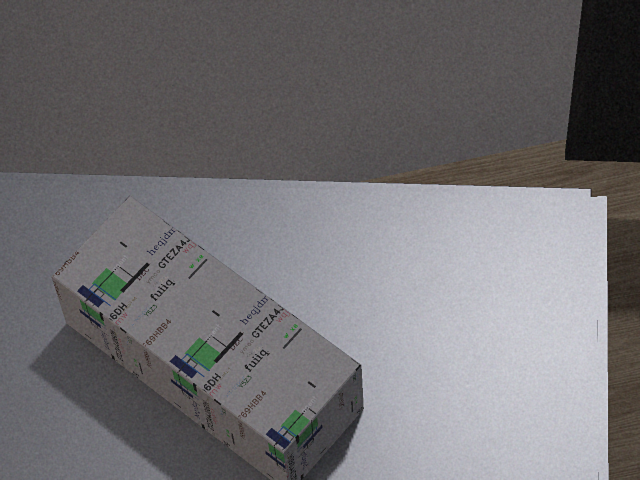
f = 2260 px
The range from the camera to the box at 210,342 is 4.8 feet.
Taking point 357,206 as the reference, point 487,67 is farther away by 4.9 feet.
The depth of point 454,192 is 5.3 feet.
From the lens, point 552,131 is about 10.0 feet away.
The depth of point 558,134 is 9.9 feet.
